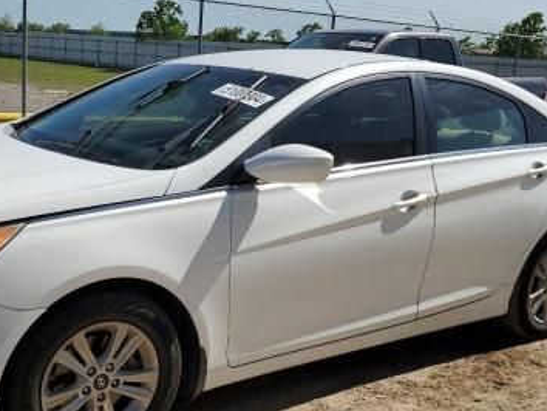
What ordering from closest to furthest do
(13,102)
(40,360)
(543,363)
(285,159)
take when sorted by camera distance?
(40,360) → (285,159) → (543,363) → (13,102)

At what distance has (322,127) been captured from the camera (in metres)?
3.91

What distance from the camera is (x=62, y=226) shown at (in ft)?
9.88

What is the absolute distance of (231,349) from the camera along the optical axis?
3529 millimetres

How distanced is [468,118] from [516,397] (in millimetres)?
1471

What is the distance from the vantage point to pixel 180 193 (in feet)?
11.0

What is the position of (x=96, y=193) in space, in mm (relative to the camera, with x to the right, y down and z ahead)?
(-665, -45, 3170)

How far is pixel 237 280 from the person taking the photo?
3.45 meters

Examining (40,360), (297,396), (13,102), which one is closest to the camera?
(40,360)

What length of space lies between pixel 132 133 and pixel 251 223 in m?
0.75

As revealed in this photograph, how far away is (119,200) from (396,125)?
1599 millimetres

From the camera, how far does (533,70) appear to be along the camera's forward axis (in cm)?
2589

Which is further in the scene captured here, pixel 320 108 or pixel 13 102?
pixel 13 102

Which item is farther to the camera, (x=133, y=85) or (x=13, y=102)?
(x=13, y=102)

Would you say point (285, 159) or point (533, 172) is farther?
point (533, 172)

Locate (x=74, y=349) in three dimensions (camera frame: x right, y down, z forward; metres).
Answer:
(-0.73, 0.53, 3.06)

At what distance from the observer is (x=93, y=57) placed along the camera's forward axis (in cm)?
3532

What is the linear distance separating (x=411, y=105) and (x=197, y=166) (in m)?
1.36

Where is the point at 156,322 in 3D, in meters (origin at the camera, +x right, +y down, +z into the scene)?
(-0.45, 0.45, 3.22)

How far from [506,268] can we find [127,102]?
2.20 meters

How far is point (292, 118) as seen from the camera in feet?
12.4

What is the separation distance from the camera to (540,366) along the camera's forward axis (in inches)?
193

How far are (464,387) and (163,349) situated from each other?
1.91m
